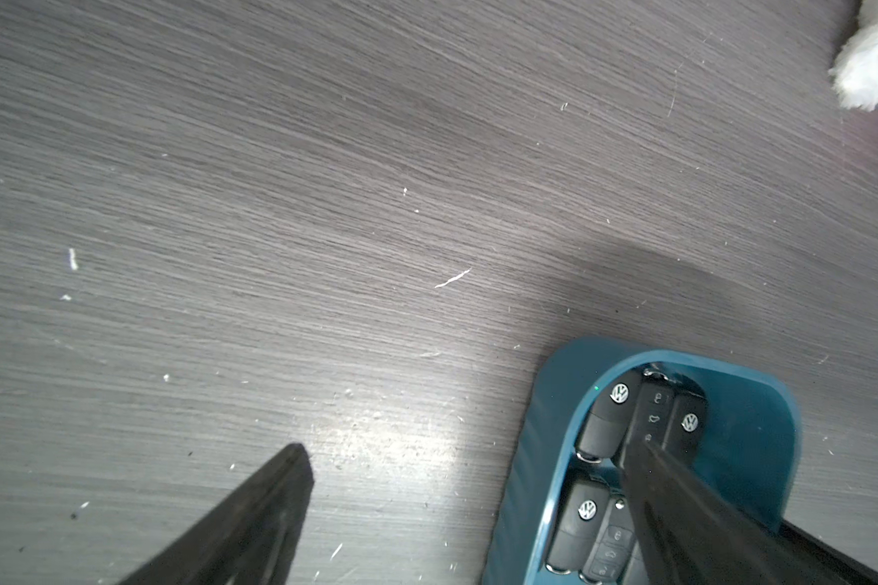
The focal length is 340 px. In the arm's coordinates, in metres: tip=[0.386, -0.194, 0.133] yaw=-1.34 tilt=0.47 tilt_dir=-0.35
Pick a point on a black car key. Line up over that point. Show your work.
Black car key: pixel (610, 414)
Where the gripper would land: (412, 346)
Gap right in the picture ~ 0.125 m
Gap up in the picture ~ -0.046 m
Picture right, in the arm's axes = (cos(yaw), sin(yaw)) = (cos(-1.34), sin(-1.34)) = (0.229, -0.973)
Picture up, in the arm's axes = (-sin(yaw), cos(yaw)) = (0.973, 0.229)
Move = gap right * picture right + gap up * picture up = 0.125 * (0.229, -0.973) + (-0.046) * (0.973, 0.229) = (-0.016, -0.132) m
Goal = tip + move = (0.386, -0.194) + (-0.016, -0.132) = (0.370, -0.326) m
Distance to move = sqrt((-0.016)**2 + (-0.132)**2) = 0.133 m
Lined up before the move (within 0.02 m)? 0.133 >= 0.02, so no
